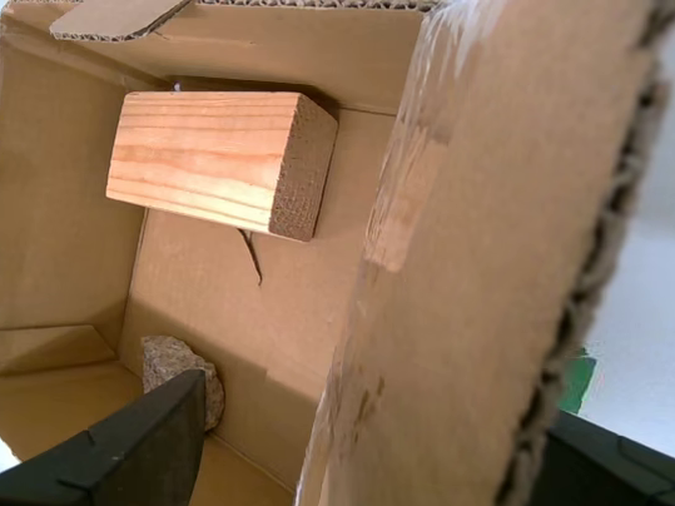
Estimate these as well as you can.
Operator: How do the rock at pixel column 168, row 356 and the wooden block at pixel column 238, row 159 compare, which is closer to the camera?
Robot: wooden block
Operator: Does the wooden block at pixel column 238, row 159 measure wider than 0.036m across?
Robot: Yes.
